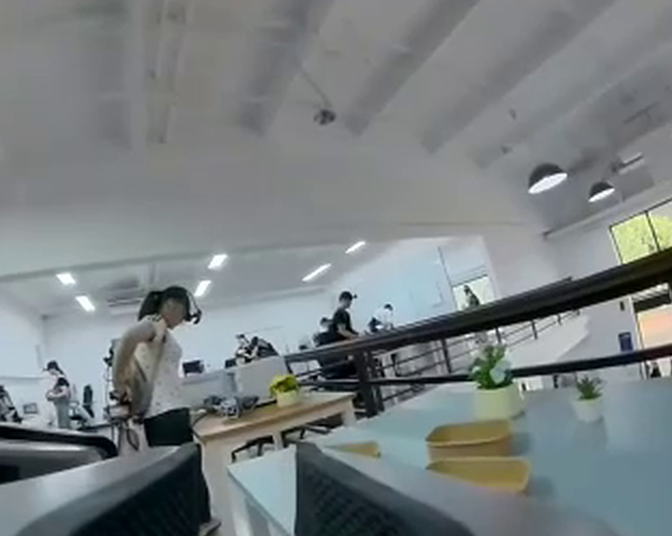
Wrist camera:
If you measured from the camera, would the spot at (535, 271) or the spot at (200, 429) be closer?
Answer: The spot at (200, 429)
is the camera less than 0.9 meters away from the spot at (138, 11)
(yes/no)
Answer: No
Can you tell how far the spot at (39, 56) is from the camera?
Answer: ~1.49 meters
